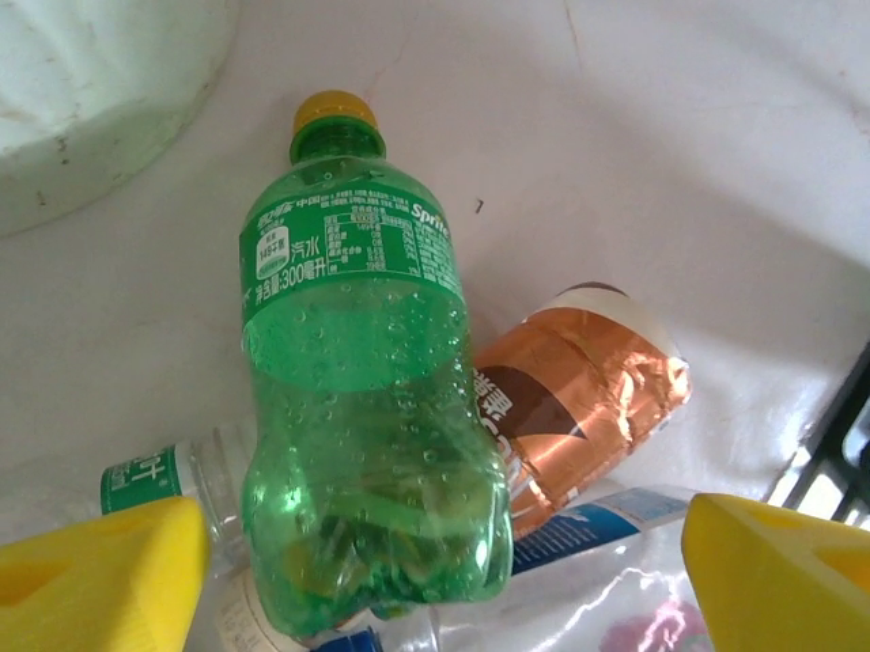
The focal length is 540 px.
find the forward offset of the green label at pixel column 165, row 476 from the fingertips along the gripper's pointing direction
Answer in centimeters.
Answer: 4.0 centimeters
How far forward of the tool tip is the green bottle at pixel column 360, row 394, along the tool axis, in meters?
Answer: 0.030 meters
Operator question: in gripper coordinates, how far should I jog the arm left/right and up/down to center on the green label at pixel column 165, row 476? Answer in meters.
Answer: 0.074 meters to the left, then 0.025 meters down
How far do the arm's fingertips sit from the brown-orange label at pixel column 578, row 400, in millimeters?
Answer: 81 millimeters
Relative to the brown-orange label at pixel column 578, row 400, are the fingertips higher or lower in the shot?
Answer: lower
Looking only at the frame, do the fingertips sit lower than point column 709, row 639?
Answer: no
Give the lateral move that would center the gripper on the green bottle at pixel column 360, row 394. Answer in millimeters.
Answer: 18 millimeters to the left
